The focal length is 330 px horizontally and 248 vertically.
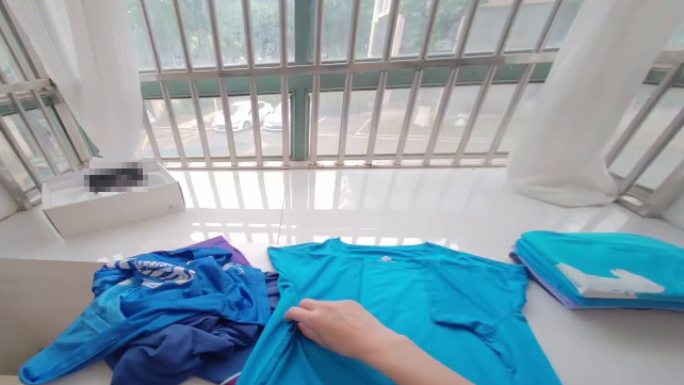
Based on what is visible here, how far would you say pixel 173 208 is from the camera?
892 millimetres

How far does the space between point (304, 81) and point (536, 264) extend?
92.7 centimetres

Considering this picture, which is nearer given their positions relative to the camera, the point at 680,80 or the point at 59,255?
the point at 59,255

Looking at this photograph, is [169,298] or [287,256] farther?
[287,256]

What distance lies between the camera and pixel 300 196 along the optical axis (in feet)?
4.536

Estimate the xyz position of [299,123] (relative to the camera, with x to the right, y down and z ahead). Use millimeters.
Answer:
(-163, -314, 1209)

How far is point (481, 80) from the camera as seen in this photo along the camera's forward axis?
3.775 ft

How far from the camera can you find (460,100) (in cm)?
118.0

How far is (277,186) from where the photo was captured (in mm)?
1333

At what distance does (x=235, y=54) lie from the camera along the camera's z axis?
3.429 ft

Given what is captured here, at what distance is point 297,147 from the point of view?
125.8 centimetres

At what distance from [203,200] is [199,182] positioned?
12.0 cm

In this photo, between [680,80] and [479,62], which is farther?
[479,62]

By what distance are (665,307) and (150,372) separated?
2.178 ft

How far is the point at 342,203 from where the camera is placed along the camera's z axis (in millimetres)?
1415

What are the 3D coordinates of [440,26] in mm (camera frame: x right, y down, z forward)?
(235, -569, 1050)

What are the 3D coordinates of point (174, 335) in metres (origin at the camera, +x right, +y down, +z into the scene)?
(-0.205, 0.234, 0.348)

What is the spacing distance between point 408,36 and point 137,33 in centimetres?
76.6

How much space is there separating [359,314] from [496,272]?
31.0 centimetres

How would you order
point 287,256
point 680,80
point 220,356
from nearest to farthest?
point 220,356 → point 287,256 → point 680,80

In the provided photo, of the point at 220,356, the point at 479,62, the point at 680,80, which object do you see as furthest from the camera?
the point at 479,62

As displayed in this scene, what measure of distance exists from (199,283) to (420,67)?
1.029 metres

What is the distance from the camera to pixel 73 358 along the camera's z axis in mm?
318
